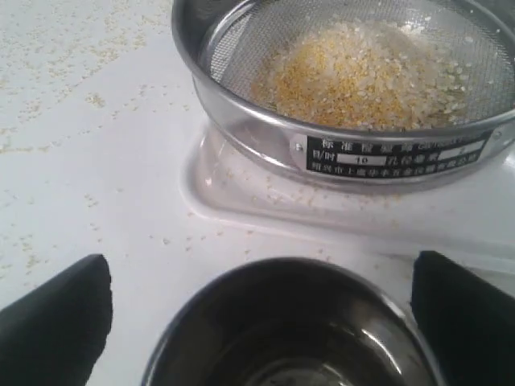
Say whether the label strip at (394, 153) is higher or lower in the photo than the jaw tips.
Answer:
higher
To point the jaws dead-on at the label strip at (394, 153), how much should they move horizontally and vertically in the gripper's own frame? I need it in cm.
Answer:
5.6 centimeters to the right and 2.2 centimeters up
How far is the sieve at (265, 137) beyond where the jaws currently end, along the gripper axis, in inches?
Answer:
roughly 2.8 inches
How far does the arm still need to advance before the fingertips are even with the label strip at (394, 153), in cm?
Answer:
roughly 5.7 centimeters
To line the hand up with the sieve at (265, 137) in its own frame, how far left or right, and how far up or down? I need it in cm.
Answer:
0.3 centimeters to the right and 2.5 centimeters up
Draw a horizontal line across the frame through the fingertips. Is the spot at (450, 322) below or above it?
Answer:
below
